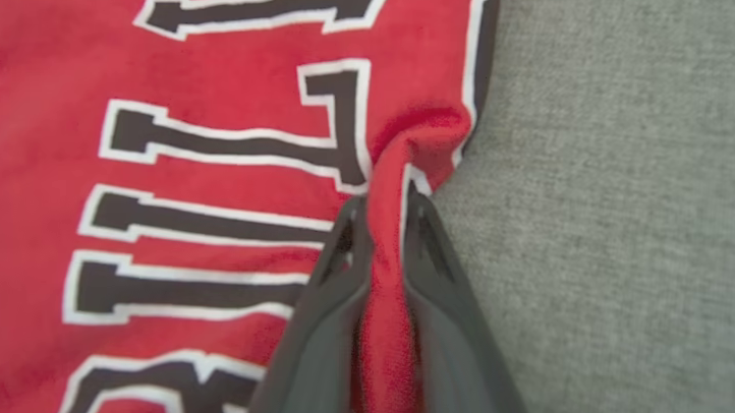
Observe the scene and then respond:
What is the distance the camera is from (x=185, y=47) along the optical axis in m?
0.12

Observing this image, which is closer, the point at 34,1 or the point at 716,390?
the point at 716,390

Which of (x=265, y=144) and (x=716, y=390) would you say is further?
(x=265, y=144)

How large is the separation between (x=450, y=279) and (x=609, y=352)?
0.03 m

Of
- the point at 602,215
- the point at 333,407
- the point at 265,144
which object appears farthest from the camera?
the point at 265,144

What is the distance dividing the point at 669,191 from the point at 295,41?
80mm

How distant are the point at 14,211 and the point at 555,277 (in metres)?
0.12

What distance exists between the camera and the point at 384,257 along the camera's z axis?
0.274 ft

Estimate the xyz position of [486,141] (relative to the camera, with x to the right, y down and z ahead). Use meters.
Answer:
(0.024, -0.013, 0.102)

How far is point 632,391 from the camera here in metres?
0.08

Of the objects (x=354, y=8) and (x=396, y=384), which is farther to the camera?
(x=354, y=8)

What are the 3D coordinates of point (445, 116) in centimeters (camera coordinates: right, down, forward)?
(1.5, -1.8, 9.6)

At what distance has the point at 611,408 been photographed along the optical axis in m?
0.08

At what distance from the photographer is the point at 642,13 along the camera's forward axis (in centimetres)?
10.4

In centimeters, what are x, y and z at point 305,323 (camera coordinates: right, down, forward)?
(-0.9, 1.7, 7.2)

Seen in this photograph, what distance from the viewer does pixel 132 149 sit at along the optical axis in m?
0.12

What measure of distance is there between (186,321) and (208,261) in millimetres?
12

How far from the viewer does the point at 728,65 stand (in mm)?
94

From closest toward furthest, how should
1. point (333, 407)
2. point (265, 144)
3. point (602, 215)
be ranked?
1. point (333, 407)
2. point (602, 215)
3. point (265, 144)

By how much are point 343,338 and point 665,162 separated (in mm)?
66

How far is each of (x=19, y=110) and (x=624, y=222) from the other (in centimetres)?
13.8

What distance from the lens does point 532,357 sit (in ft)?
0.28

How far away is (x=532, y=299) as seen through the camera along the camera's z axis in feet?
0.29
